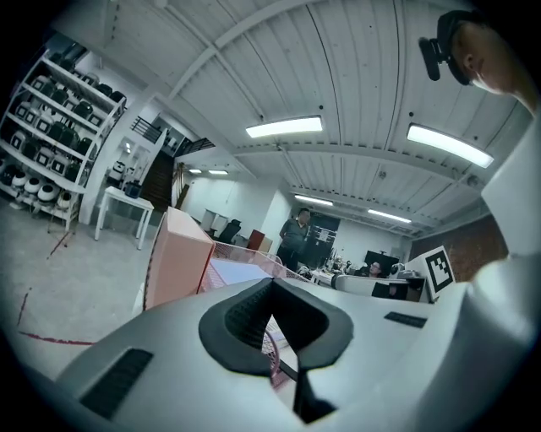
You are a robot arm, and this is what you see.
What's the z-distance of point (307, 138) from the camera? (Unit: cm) 206
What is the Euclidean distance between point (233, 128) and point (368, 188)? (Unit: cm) 342
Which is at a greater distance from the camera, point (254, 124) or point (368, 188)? point (368, 188)
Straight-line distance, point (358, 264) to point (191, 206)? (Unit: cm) 721
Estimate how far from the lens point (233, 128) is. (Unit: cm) 243
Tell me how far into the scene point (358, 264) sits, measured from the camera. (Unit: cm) 393
